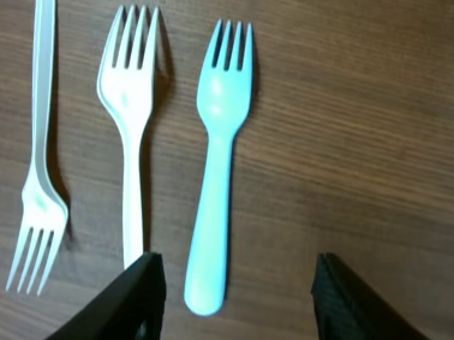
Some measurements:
[request] Which direction along each gripper axis, and how far, to get the fingertips on the pale white fork near <126, 76>? Answer in a sentence.
[reply] Along the gripper's own axes, the pale white fork near <126, 76> is offset from the fingertips by 55 millimeters to the left, 15 millimeters up and 107 millimeters forward.
